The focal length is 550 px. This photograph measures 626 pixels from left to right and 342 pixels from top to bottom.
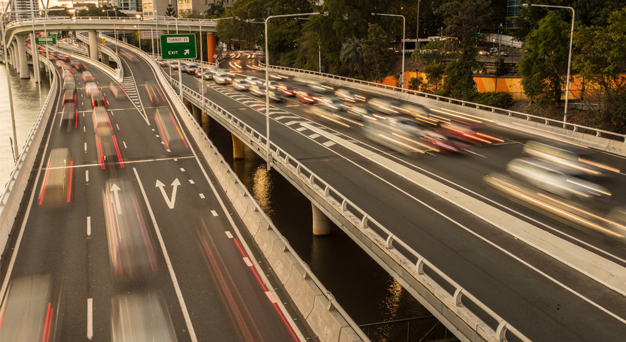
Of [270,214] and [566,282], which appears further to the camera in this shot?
[270,214]

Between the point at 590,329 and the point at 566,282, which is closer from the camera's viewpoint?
the point at 590,329

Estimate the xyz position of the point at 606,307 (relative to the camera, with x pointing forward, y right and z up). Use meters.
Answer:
(16.16, 8.59, -4.00)

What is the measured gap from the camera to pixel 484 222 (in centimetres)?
2331

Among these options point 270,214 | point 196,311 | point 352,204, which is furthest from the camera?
point 270,214

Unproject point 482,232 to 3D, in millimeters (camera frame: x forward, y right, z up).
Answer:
(22172, 6807, -2491)

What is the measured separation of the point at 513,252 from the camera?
66.1ft

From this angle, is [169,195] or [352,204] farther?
[169,195]

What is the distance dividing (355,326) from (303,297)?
3343 millimetres

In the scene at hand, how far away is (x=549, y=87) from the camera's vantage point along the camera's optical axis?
5066cm

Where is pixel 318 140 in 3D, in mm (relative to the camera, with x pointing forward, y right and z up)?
(41562, 448, 2264)

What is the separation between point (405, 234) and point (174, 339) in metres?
10.2

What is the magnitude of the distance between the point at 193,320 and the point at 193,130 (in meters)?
28.7

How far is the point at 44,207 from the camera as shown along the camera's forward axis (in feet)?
91.0

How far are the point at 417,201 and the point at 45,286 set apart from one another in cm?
1628

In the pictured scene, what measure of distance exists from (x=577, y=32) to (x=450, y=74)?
21.3m

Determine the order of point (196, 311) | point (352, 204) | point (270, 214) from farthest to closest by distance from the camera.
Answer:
point (270, 214) > point (352, 204) > point (196, 311)

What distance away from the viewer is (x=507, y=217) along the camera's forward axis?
23.8 meters

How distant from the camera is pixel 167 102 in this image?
201 ft

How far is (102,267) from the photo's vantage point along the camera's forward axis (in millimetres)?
20906

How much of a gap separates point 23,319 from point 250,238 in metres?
9.16

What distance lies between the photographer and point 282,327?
1647cm

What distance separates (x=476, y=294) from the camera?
56.3 ft
